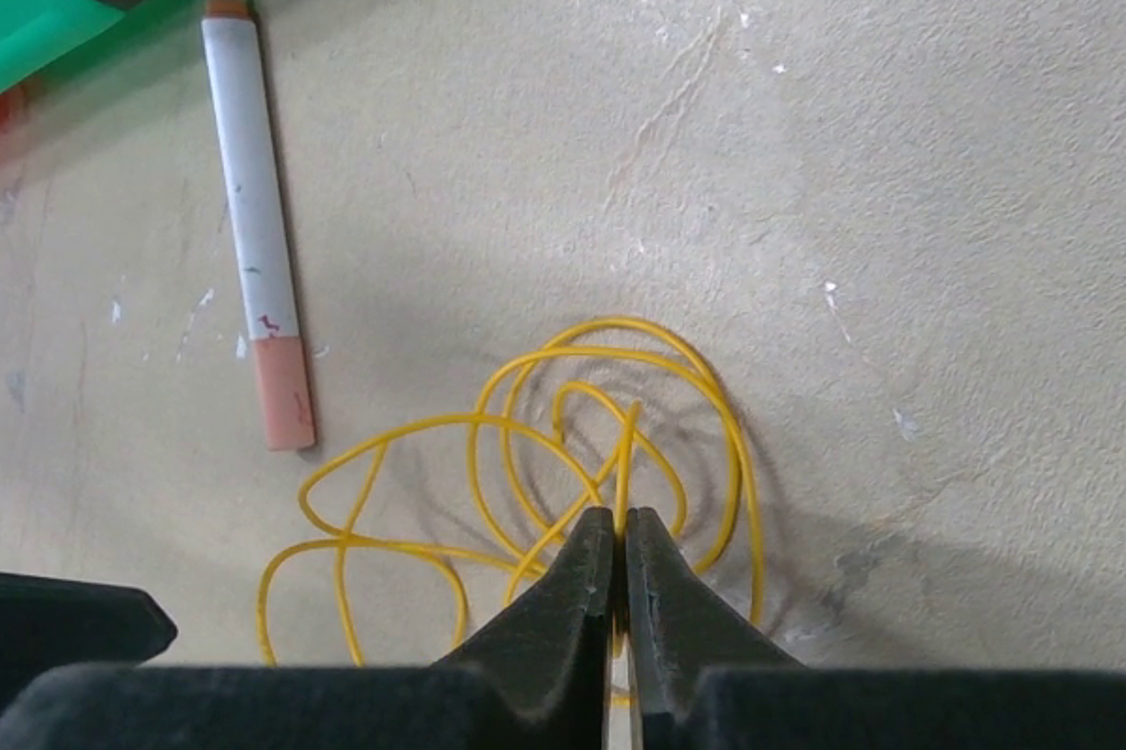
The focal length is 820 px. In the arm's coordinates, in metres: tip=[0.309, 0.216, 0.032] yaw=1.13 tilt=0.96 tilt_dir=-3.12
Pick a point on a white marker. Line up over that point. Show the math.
White marker: at (228, 17)
Going straight down, the gripper lands at: (681, 507)
Error right in the picture: about -0.130 m
Error up in the picture: about 0.123 m
Picture right, in the arm's axes = (cos(yaw), sin(yaw)) = (cos(1.13), sin(1.13)) = (0.427, 0.904)
Picture up, in the arm's axes = (-sin(yaw), cos(yaw)) = (-0.904, 0.427)
Move = error right * picture right + error up * picture up = -0.130 * (0.427, 0.904) + 0.123 * (-0.904, 0.427) = (-0.167, -0.065) m
New position = tip + move = (0.309, 0.216) + (-0.167, -0.065) = (0.142, 0.151) m
Distance to move = sqrt((-0.167)^2 + (-0.065)^2) = 0.179 m
Lined up before the move (within 0.02 m)? 0.179 >= 0.02, so no
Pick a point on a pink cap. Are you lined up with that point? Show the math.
Pink cap: at (277, 352)
Going straight down, the gripper lands at: (681, 507)
Error right in the picture: about -0.119 m
Error up in the picture: about 0.034 m
Picture right, in the arm's axes = (cos(yaw), sin(yaw)) = (cos(1.13), sin(1.13)) = (0.427, 0.904)
Picture up, in the arm's axes = (-sin(yaw), cos(yaw)) = (-0.904, 0.427)
Move = error right * picture right + error up * picture up = -0.119 * (0.427, 0.904) + 0.034 * (-0.904, 0.427) = (-0.082, -0.093) m
New position = tip + move = (0.309, 0.216) + (-0.082, -0.093) = (0.227, 0.123) m
Distance to move = sqrt((-0.082)^2 + (-0.093)^2) = 0.124 m
Lined up (within 0.02 m)? 0.124 >= 0.02, so no
